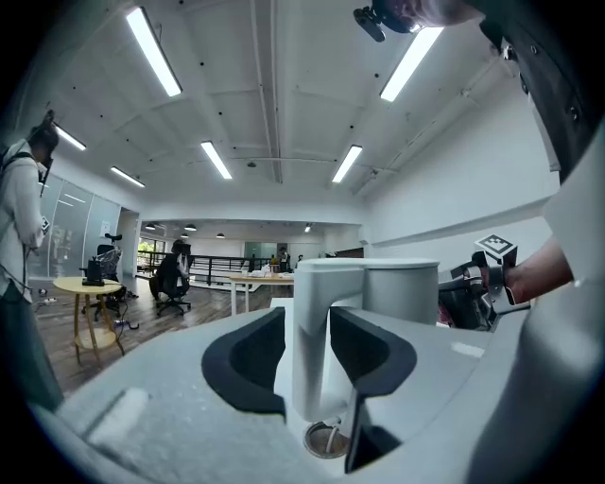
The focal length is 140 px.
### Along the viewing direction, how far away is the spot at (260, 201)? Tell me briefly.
The spot at (260, 201) sits 402.0 centimetres from the camera.

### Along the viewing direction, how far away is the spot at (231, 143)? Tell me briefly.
The spot at (231, 143) sits 266.4 centimetres from the camera.

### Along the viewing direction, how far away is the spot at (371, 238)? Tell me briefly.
The spot at (371, 238) sits 407.2 centimetres from the camera.

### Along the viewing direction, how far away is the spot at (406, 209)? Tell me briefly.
The spot at (406, 209) sits 268.6 centimetres from the camera.

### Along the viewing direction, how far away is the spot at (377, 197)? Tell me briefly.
The spot at (377, 197) sits 372.3 centimetres from the camera.

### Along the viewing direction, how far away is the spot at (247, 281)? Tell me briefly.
The spot at (247, 281) sits 150.8 centimetres from the camera.

